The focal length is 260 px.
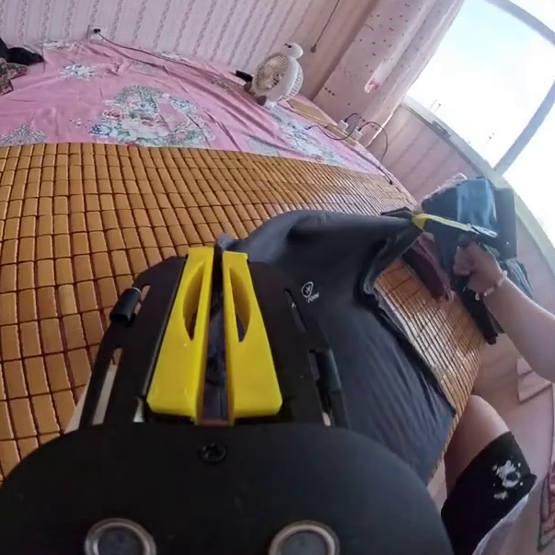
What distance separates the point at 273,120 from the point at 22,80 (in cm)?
99.1

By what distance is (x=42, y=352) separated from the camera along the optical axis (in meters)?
0.20

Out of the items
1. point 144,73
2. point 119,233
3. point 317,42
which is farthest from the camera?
point 317,42

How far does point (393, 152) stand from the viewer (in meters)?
1.82

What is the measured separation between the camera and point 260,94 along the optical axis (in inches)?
41.17

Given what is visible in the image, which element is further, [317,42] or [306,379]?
[317,42]

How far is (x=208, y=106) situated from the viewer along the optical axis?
78.2 cm

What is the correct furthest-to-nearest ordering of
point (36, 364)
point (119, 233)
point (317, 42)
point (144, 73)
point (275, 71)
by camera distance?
point (317, 42) > point (275, 71) > point (144, 73) > point (119, 233) > point (36, 364)

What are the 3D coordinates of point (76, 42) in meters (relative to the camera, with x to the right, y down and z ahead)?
(-0.970, -1.197, 0.682)

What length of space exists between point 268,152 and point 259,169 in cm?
15.1

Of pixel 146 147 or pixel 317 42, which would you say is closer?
pixel 146 147

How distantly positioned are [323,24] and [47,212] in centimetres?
232.8

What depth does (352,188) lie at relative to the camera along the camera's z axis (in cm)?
93.8

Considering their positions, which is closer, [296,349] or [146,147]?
[296,349]

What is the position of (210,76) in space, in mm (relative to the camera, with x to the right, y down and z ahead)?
(-299, -1007, 1022)

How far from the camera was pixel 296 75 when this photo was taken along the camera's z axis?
0.96m

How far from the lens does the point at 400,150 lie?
70.09 inches

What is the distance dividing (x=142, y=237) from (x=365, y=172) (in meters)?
1.13

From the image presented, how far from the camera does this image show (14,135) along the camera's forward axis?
29.8 centimetres

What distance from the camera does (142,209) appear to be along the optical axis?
388 mm

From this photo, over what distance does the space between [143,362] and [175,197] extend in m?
0.45

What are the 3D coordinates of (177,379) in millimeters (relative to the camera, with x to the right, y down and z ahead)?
(-27, 29, 65)

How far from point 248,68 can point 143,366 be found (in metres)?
2.15
